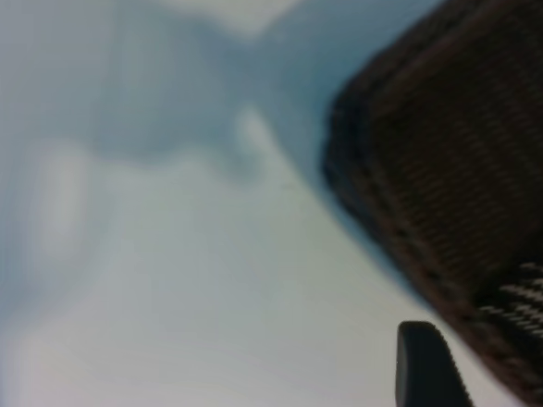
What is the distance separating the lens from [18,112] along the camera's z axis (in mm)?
207

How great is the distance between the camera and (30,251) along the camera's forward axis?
21.9 cm

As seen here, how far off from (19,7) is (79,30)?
0.02 meters

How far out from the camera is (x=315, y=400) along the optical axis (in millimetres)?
267

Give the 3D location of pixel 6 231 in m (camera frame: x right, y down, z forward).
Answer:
(-0.116, 0.012, 0.215)

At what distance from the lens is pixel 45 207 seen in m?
0.22

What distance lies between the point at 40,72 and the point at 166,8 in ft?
0.21

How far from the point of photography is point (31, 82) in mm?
207

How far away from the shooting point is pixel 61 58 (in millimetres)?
210

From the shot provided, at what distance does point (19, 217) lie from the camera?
0.22 meters

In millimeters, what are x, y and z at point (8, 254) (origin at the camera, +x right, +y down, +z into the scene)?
(-115, 22, 215)

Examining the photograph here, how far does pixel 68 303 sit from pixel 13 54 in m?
0.11

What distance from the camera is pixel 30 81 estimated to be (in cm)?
20.6

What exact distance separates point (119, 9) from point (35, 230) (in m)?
0.11

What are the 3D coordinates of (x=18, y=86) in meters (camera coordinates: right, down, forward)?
(-0.106, -0.049, 0.205)

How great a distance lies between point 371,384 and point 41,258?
188mm

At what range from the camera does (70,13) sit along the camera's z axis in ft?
0.69
